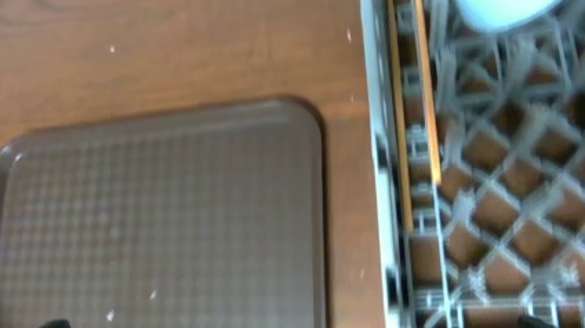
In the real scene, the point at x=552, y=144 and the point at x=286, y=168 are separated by twenty-three centimetres, point to point.
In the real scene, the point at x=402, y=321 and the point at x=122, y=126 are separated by thirty-six centimetres, point to point.
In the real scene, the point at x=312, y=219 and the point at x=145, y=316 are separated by nineteen centimetres, point to point.
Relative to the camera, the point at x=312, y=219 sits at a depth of forty-two centimetres.
